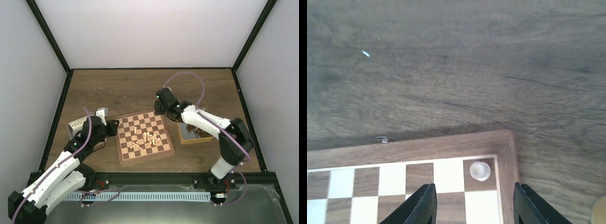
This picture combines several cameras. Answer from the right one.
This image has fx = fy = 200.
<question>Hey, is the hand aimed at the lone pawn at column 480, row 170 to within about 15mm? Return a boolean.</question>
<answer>False</answer>
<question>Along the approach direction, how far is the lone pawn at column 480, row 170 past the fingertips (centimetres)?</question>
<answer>6.0cm</answer>
